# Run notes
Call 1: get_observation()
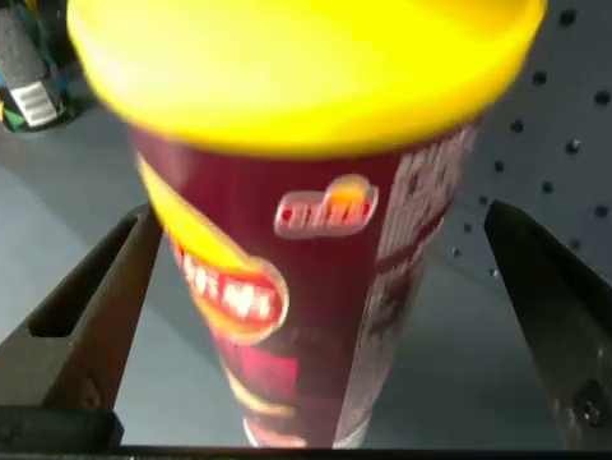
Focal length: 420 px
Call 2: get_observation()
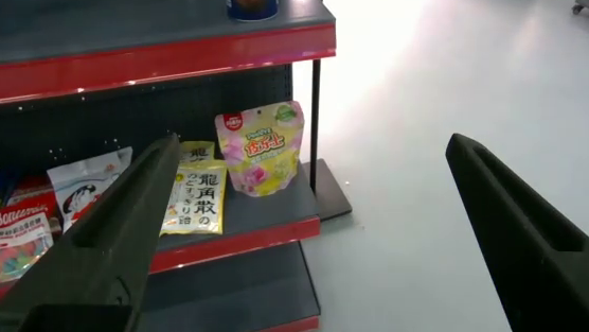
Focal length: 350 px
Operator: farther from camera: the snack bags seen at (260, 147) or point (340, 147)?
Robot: Point (340, 147) is deeper.
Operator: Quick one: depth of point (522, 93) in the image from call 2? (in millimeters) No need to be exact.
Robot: I'd estimate 1852 mm.
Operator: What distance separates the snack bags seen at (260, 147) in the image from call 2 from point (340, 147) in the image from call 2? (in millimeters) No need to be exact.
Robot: 892 mm or so.
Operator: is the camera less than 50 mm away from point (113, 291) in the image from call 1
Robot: nope
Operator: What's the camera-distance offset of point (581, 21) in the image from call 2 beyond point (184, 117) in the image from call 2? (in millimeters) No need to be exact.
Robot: It's 1596 mm deeper.
